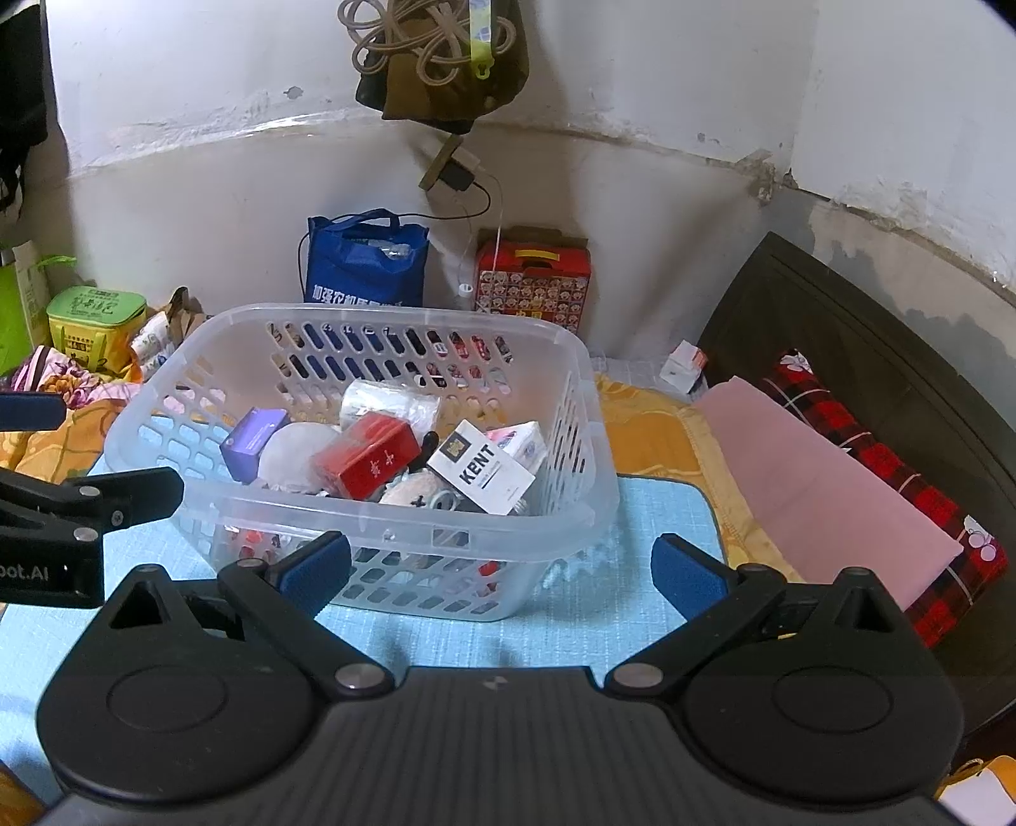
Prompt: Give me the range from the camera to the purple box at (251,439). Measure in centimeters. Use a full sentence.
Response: The purple box at (251,439) sits 31.6 cm from the camera.

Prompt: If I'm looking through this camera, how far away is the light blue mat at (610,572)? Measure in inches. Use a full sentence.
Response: Looking through the camera, the light blue mat at (610,572) is about 12.4 in away.

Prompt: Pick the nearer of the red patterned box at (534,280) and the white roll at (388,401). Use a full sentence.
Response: Of the red patterned box at (534,280) and the white roll at (388,401), the shallower in depth is the white roll.

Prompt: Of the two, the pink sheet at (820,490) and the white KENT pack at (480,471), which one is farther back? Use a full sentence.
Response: Depth comparison of the pink sheet at (820,490) and the white KENT pack at (480,471): the farther is the pink sheet.

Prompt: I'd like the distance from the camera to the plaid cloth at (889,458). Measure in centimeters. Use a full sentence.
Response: The plaid cloth at (889,458) is at a depth of 60.5 cm.

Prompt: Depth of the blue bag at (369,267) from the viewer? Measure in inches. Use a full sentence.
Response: Looking through the camera, the blue bag at (369,267) is about 32.7 in away.

